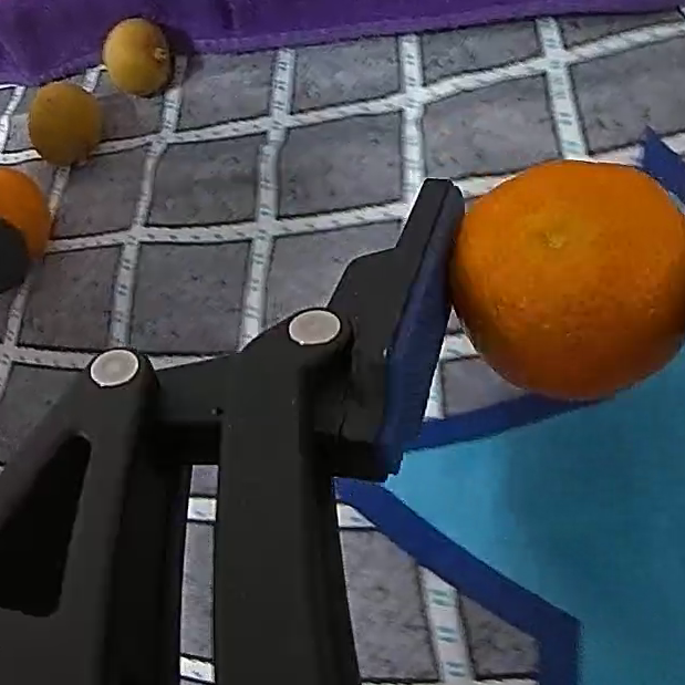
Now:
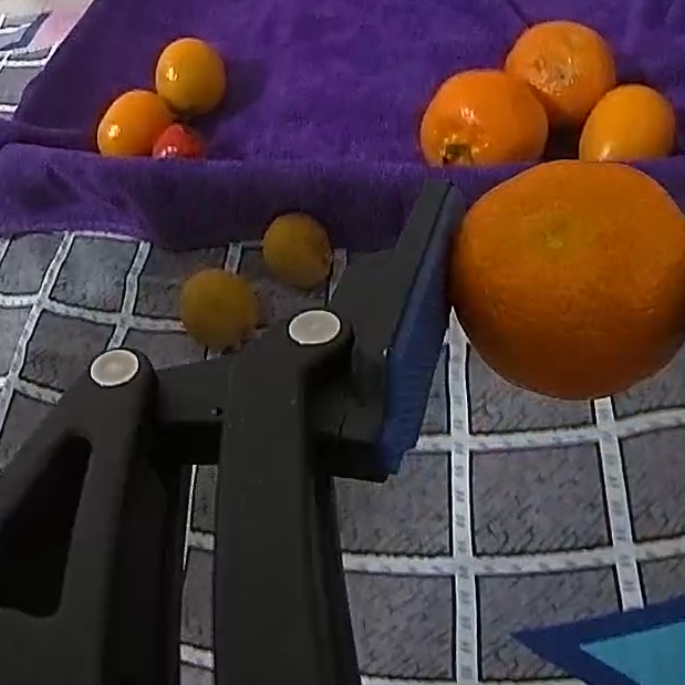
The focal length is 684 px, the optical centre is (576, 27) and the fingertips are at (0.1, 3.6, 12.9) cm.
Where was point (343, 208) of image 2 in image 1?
[176, 5]
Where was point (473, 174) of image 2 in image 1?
out of view
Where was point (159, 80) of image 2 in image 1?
out of view
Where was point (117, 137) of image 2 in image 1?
out of view
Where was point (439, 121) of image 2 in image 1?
out of view
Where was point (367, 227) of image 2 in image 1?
[199, 20]
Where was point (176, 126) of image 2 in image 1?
out of view
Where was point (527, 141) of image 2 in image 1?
out of view
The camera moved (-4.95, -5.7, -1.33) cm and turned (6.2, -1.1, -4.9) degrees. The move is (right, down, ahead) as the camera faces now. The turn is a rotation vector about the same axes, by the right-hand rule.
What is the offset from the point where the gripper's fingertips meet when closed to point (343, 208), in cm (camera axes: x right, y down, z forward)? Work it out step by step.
Same point in image 1: (176, 5)
Lens distortion: too large to triangulate
Depth by eye ≈ 21.0 cm
Right of the camera ≈ -7.6 cm
Down from the camera ≈ 6.0 cm
Offset = (right, down, depth) − fingertips = (-7.6, 6.0, 21.0) − (0.1, 3.6, 12.9) = (-7.7, 2.4, 8.1) cm
Between the fingers? no
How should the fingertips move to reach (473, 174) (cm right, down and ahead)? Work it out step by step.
Same point in image 1: out of view, so can't triangulate
Depth by eye ≈ 20.6 cm
Right of the camera = (x − centre x) × depth / focal length = (473 − 576) × 20.6 / 684 = -3.1 cm
Down from the camera = (y − centre y) × depth / focal length = (174 − 27) × 20.6 / 684 = 4.4 cm
Offset = (right, down, depth) − fingertips = (-3.1, 4.4, 20.6) − (0.1, 3.6, 12.9) = (-3.2, 0.8, 7.7) cm
Between the fingers? no
